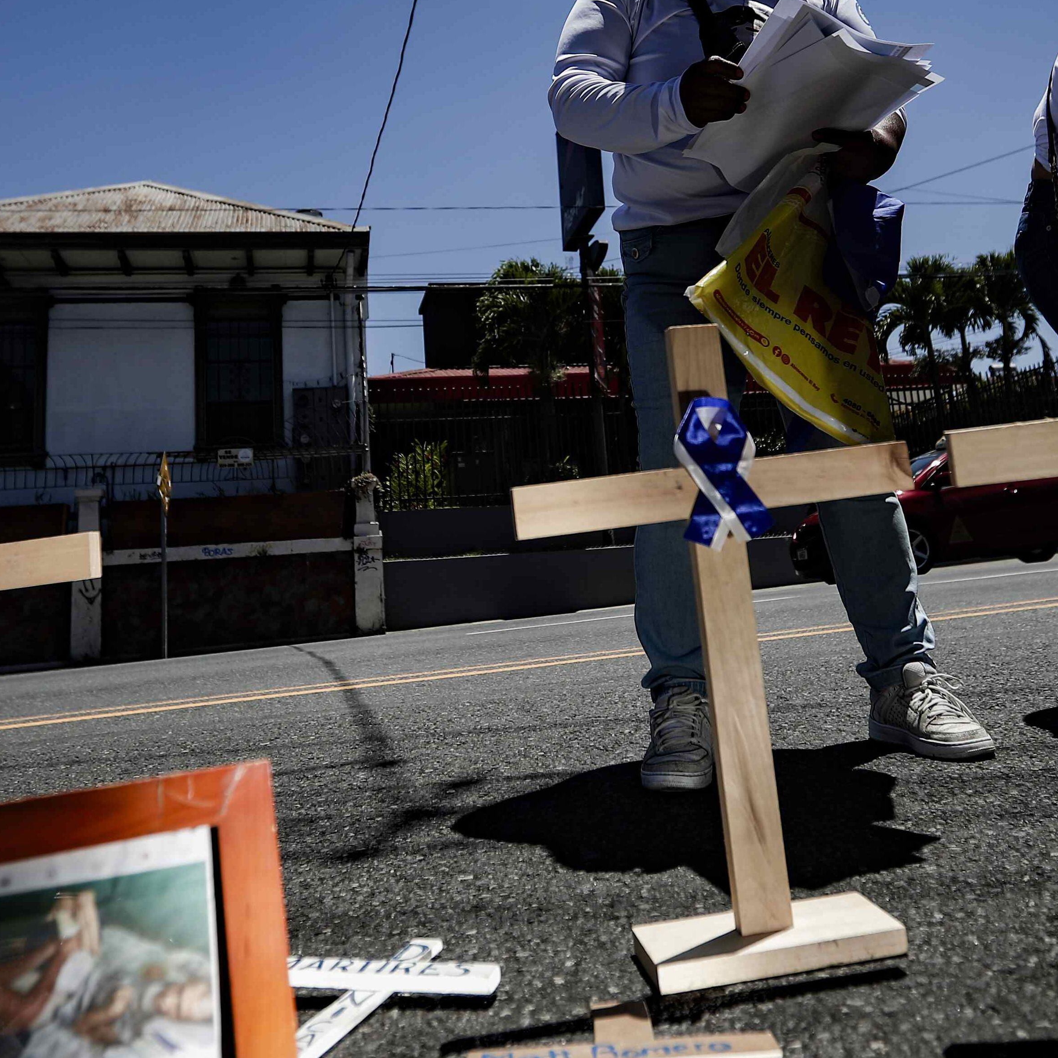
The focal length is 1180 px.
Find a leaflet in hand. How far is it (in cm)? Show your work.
Pixel: (809, 90)
Opposite edges: (687, 153), (926, 45)
Size in pixels = √((926 − 687)² + (153 − 45)²) = 262 px
Physical size ≈ 34.8 cm
Depth = focal length × physical size / size in pixels = 1180 × 34.8 / 262 = 156.7 cm
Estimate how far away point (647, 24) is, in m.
1.886
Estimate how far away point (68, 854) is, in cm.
85.8
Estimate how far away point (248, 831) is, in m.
0.900
